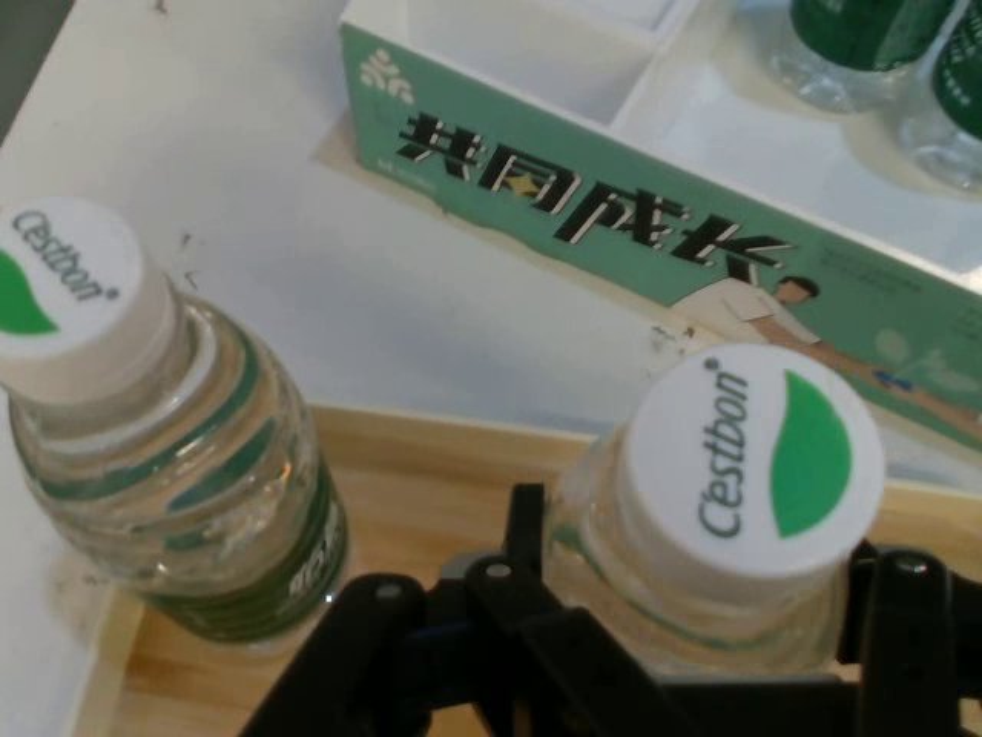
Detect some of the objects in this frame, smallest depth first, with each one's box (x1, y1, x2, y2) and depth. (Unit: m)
- green cardboard box: [341, 0, 982, 451], 0.318 m
- wooden tray: [75, 410, 982, 737], 0.333 m

